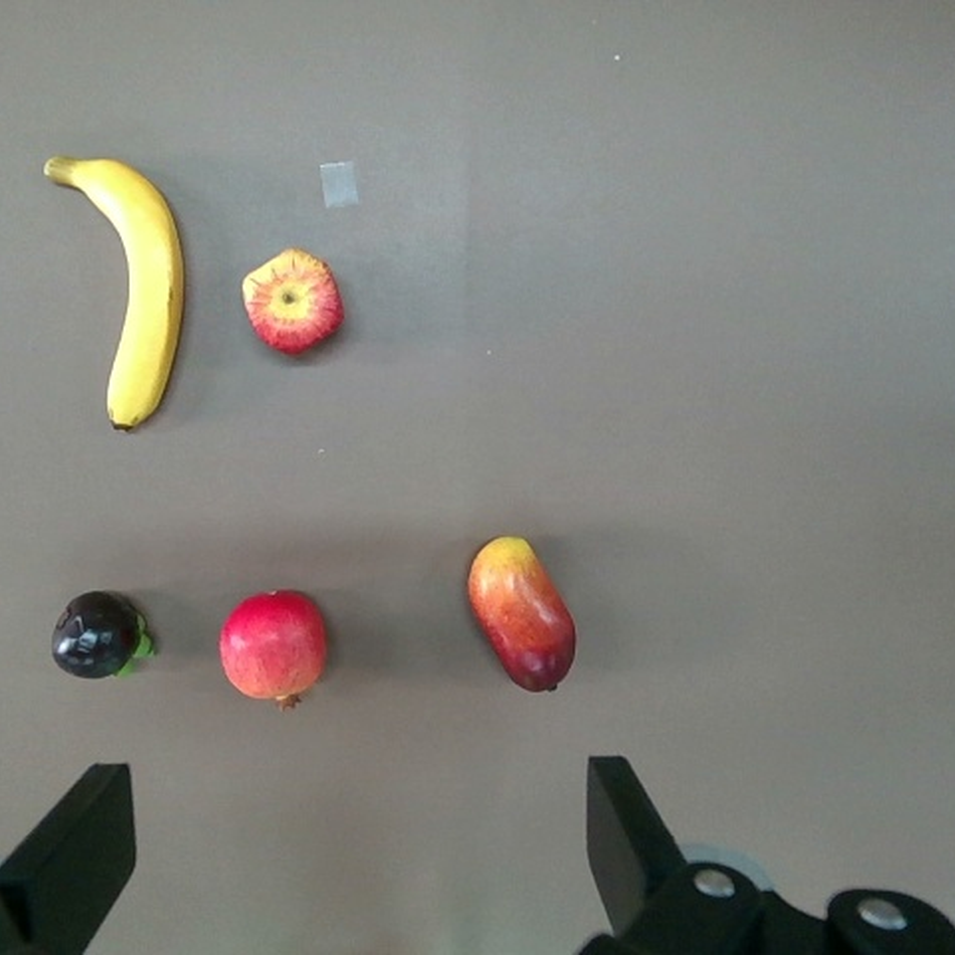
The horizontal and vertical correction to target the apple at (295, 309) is 0.070 meters left and 0.149 meters up.
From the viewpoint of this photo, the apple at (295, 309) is 0.515 meters away.
